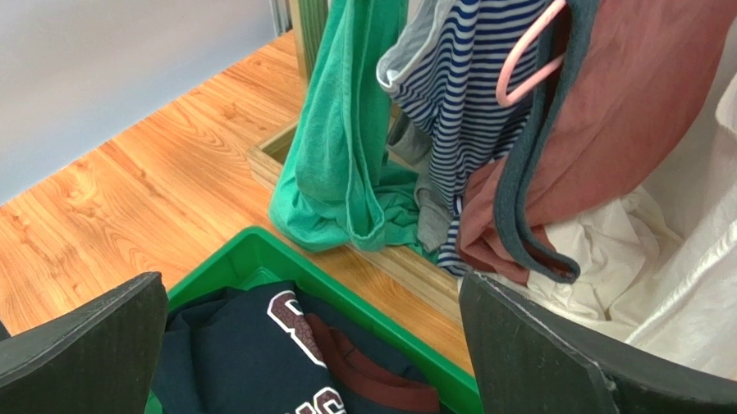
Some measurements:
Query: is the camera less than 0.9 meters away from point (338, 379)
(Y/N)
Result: Y.
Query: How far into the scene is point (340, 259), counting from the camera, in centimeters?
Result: About 63.8 centimeters from the camera.
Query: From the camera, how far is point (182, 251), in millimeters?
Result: Depth: 650 millimeters.
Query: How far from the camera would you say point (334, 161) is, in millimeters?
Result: It's 434 millimeters away.
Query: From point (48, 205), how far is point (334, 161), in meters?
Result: Just about 0.509 meters.
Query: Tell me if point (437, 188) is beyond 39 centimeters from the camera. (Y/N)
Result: Y.
